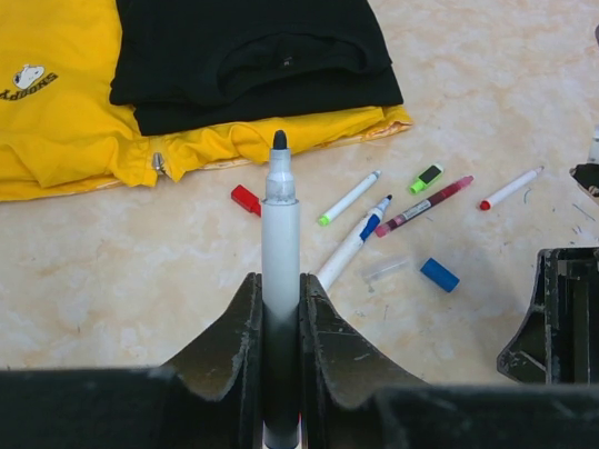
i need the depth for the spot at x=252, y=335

The depth is 10.0cm.

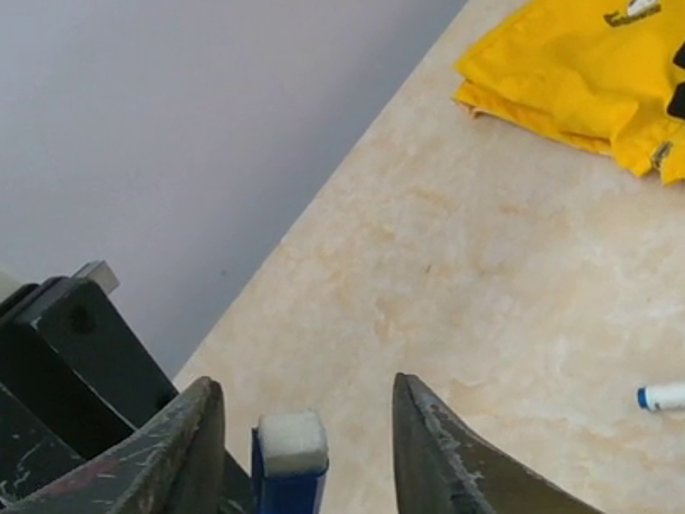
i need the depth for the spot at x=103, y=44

The depth is 68.1cm.

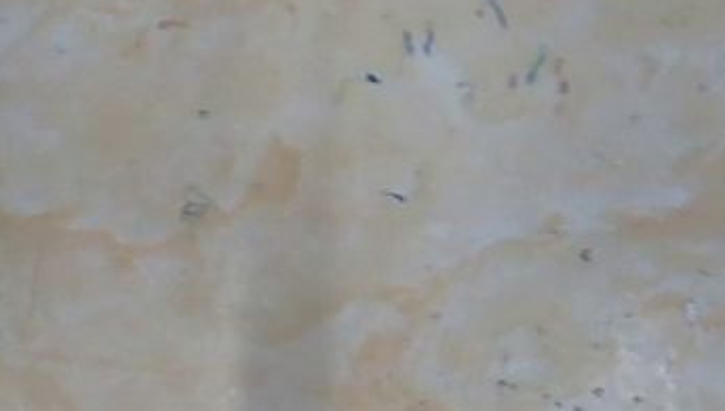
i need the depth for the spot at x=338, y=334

The depth is 26.4cm.

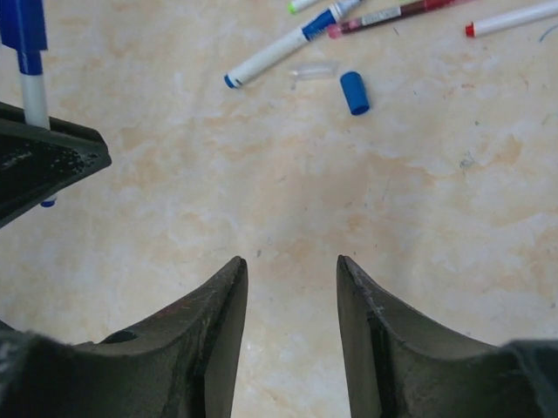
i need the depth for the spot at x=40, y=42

The depth is 16.0cm.

